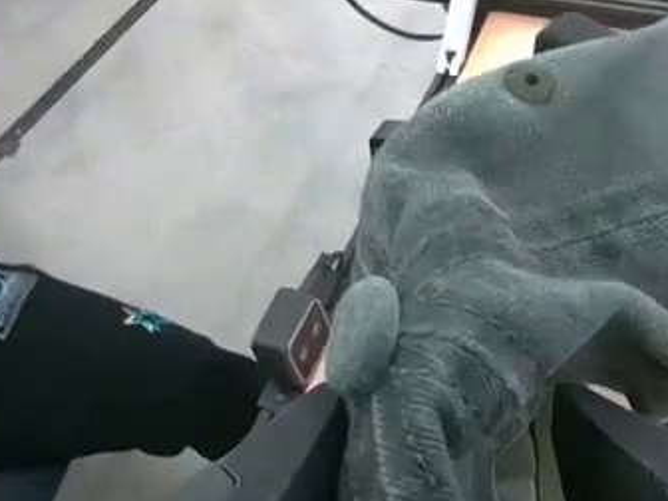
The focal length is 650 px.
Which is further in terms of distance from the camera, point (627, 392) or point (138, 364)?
point (138, 364)

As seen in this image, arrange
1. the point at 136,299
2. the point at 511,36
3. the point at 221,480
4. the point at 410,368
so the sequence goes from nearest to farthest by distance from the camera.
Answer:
1. the point at 221,480
2. the point at 410,368
3. the point at 511,36
4. the point at 136,299

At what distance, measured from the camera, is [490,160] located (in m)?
0.108

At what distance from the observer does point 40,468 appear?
0.815m

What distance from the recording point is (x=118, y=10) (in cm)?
239.1

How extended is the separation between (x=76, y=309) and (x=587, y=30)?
27.80 inches

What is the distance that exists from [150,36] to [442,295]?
235.9 cm

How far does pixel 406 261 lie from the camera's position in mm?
104

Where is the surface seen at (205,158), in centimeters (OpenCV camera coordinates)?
(-35.1, -25.3, 185.1)

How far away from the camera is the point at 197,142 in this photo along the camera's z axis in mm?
1897

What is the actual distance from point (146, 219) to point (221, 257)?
0.865ft

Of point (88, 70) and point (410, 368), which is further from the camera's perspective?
point (88, 70)

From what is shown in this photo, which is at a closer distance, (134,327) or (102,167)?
(134,327)

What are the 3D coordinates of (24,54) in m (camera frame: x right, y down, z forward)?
(-1.038, -0.657, 2.314)

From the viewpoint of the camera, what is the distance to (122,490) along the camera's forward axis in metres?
1.275

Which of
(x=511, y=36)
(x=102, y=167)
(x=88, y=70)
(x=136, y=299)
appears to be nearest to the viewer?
(x=511, y=36)

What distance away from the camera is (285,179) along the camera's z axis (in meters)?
1.748

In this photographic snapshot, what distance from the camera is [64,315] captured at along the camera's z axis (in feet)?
2.626

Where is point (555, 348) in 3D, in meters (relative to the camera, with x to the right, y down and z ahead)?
(0.033, 0.015, 0.093)

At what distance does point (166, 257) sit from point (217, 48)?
84.0cm

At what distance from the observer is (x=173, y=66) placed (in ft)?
7.008

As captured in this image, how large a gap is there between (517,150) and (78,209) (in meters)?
1.849

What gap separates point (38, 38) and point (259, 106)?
0.944 meters
